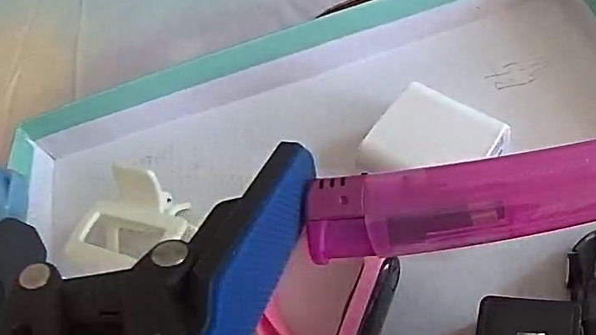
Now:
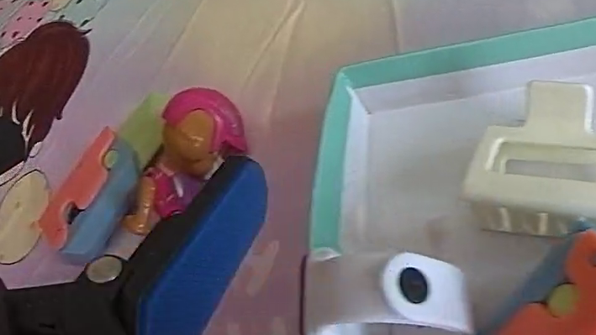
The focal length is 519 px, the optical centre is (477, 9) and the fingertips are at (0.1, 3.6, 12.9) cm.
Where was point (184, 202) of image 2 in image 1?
out of view
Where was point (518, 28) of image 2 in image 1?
[141, 74]
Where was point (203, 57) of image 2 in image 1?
out of view
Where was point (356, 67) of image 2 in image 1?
[29, 122]
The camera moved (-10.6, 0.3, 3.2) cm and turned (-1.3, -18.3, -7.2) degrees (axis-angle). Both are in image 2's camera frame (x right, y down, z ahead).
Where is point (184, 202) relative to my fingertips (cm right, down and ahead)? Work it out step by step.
Match in image 1: out of view, so can't triangulate
Depth ≈ 17.3 cm
Right of the camera ≈ -11.7 cm
Down from the camera ≈ 7.7 cm
Offset = (right, down, depth) - fingertips = (-11.7, 7.7, 17.3) - (0.1, 3.6, 12.9) = (-11.8, 4.1, 4.4) cm
Between the fingers? no
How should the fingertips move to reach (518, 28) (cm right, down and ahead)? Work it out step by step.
Match in image 1: (141, 74)
Lens distortion: too large to triangulate
Depth ≈ 24.1 cm
Right of the camera = (x - centre x) · depth / focal length = (518 - 477) · 24.1 / 519 = 1.9 cm
Down from the camera = (y - centre y) · depth / focal length = (28 - 9) · 24.1 / 519 = 0.9 cm
Offset = (right, down, depth) - fingertips = (1.9, 0.9, 24.1) - (0.1, 3.6, 12.9) = (1.8, -2.7, 11.2) cm
Between the fingers? no
